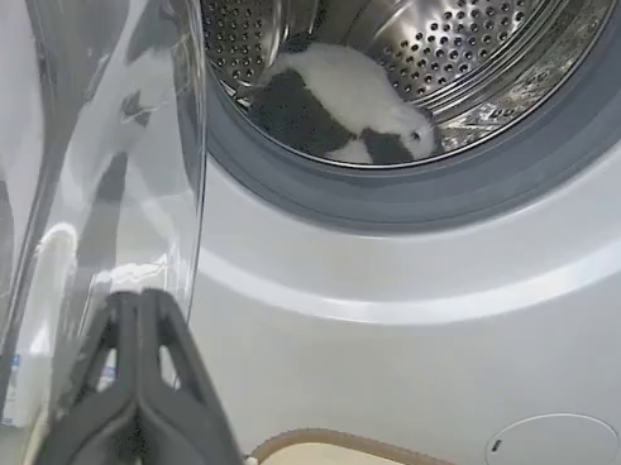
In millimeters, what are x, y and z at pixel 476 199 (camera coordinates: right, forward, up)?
(120, 516, 24)

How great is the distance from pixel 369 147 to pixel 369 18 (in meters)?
0.199

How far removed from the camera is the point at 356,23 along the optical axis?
2.621 ft

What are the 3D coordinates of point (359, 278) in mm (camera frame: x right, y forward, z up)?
(39, 552, -40)

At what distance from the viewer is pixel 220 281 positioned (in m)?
0.536

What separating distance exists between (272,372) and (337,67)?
32.5cm

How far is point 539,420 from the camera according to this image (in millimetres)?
622

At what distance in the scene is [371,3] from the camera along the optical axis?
30.97 inches

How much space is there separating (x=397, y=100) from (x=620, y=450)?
400 millimetres

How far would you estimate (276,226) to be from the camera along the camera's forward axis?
0.526m

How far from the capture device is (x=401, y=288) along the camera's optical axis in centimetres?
55.6

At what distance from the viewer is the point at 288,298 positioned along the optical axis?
553 mm

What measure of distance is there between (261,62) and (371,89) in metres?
0.119

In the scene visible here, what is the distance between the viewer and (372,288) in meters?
0.556

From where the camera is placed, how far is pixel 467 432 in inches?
25.02

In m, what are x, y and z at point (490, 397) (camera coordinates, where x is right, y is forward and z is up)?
(0.156, 0.606, -0.150)

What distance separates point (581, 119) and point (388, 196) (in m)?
0.137
